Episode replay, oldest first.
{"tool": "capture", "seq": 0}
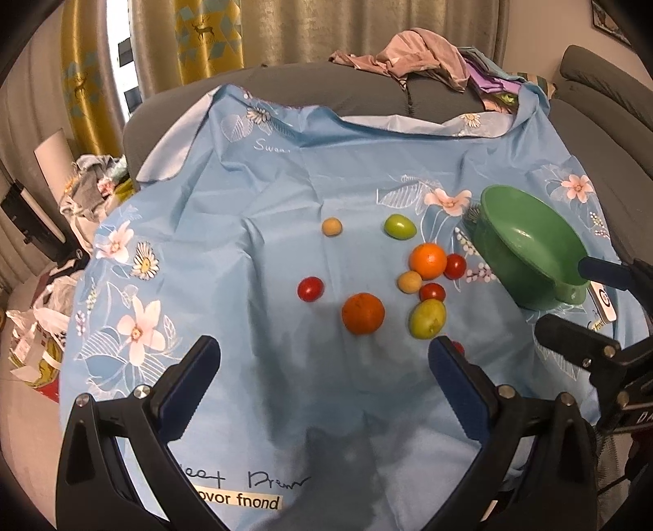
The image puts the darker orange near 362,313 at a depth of 22.7 centimetres.
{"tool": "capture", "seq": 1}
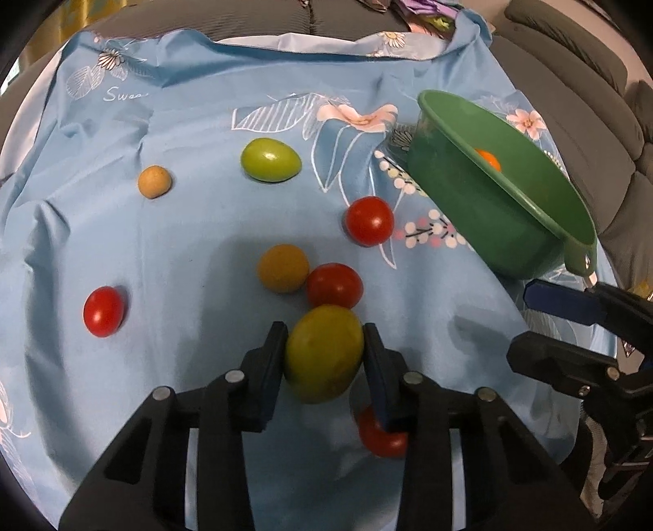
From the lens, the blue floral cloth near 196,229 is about 14.6 centimetres away.
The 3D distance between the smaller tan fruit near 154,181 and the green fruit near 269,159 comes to 8.8 centimetres.
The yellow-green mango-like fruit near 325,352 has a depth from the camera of 9.2 centimetres.
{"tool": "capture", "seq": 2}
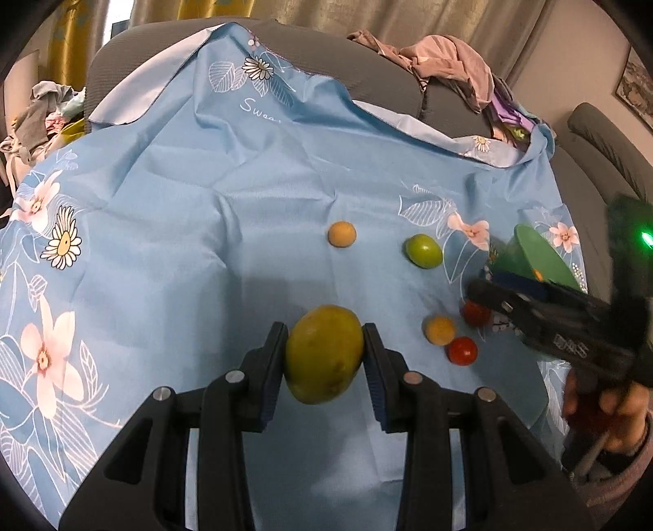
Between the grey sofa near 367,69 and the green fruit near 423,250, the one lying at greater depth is the grey sofa.
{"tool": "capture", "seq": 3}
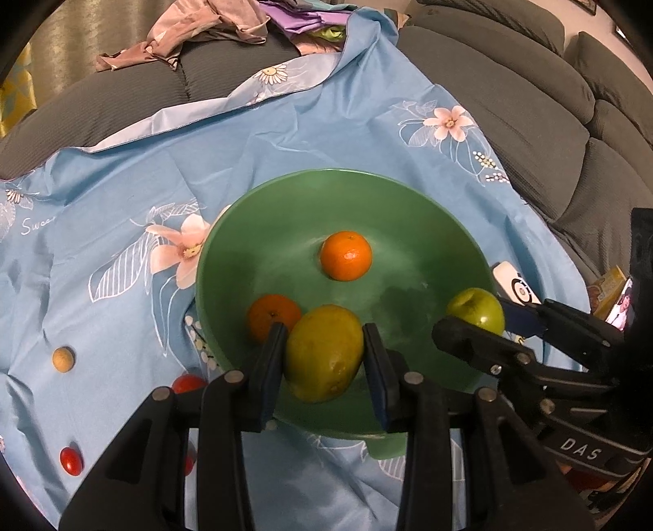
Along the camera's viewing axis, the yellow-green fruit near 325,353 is 9.1 centimetres out.
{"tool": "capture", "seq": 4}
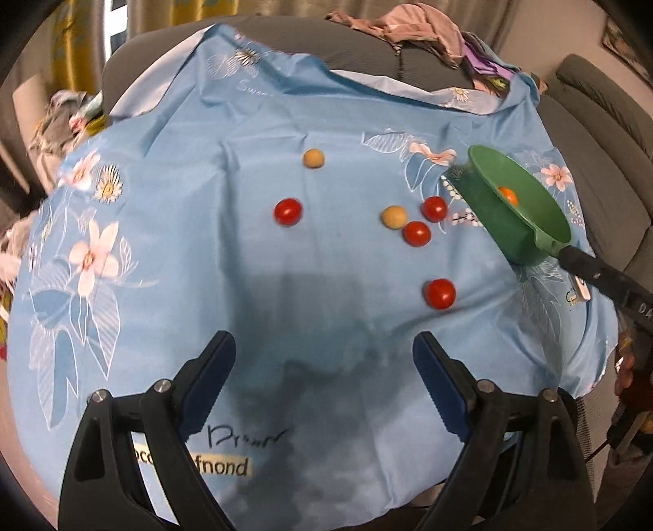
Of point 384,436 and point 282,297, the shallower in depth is point 384,436.
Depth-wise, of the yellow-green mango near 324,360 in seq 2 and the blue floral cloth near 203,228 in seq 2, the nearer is the yellow-green mango.
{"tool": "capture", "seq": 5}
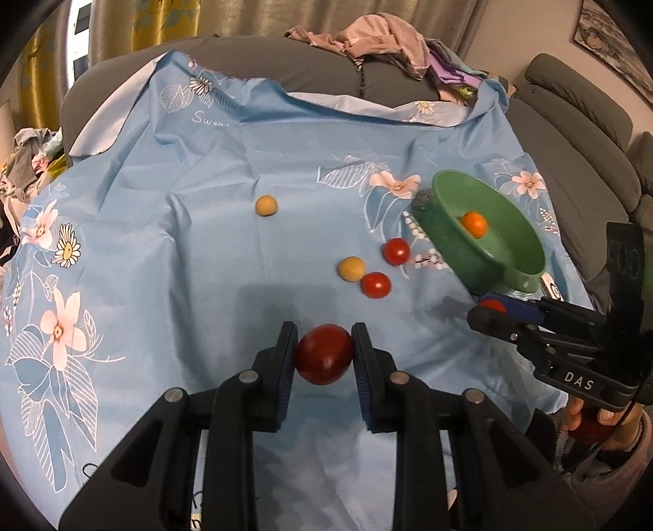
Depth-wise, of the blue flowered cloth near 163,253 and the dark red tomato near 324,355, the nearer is the dark red tomato.
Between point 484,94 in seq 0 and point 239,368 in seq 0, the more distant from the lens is point 484,94 in seq 0.
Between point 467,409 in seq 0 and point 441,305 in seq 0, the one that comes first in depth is point 467,409 in seq 0.
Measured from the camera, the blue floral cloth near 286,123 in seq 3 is 36.3 centimetres away.
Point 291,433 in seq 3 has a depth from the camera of 12.7 centimetres.
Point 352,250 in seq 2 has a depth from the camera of 24.2 centimetres.
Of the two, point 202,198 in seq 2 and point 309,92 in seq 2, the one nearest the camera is point 202,198 in seq 2.
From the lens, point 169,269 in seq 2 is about 14.6 centimetres away.
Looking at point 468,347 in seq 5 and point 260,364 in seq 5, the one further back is point 468,347 in seq 5.
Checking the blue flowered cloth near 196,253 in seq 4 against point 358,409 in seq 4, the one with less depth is point 358,409 in seq 4.
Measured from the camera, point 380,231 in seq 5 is 30.8 centimetres away.
